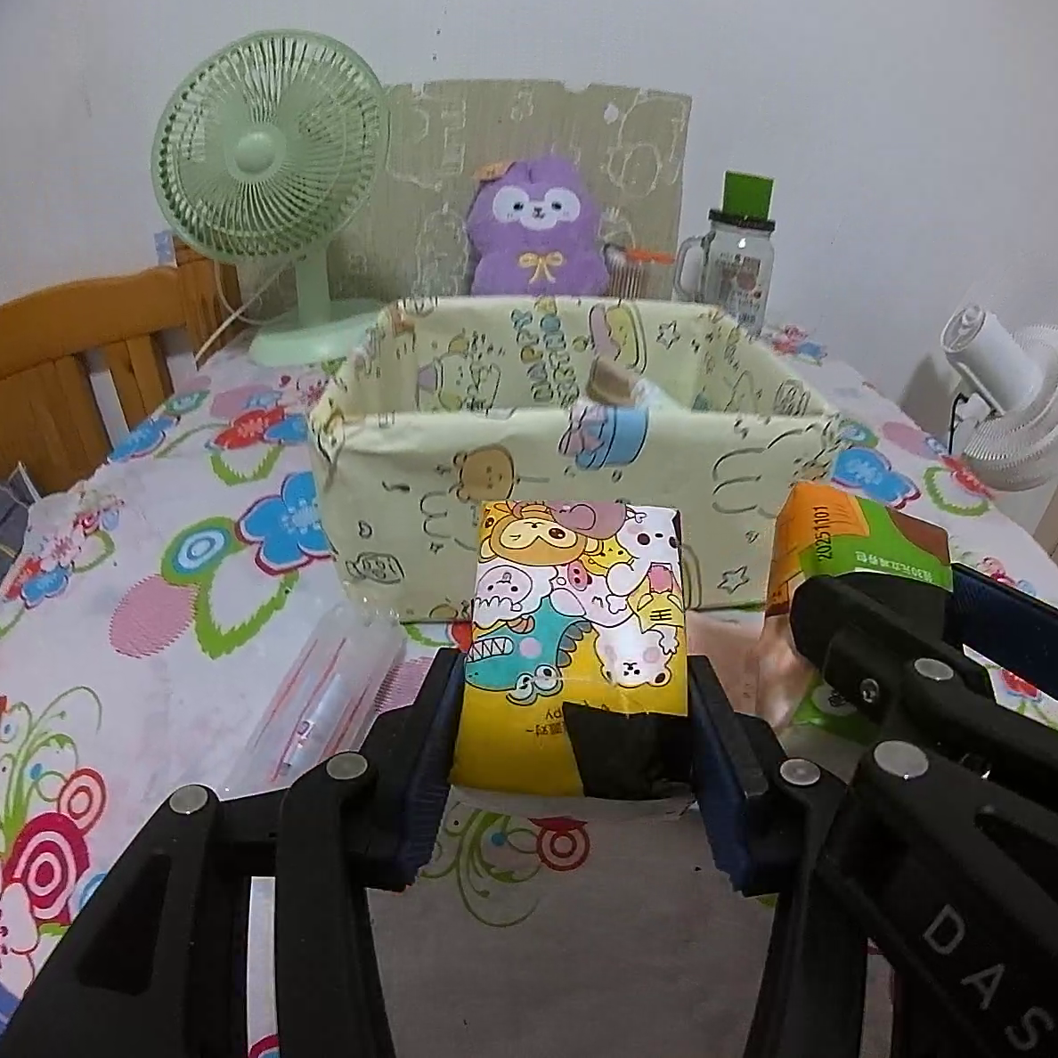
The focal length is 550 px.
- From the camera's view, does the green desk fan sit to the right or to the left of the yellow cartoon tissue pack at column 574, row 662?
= left
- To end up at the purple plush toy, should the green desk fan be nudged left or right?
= right
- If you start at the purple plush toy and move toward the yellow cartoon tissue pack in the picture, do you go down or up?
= down
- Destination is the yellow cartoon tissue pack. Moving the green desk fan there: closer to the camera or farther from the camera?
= closer
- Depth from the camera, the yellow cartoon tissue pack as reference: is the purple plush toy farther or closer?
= farther
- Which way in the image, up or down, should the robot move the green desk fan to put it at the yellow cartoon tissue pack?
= down
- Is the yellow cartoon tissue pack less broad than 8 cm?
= Yes.
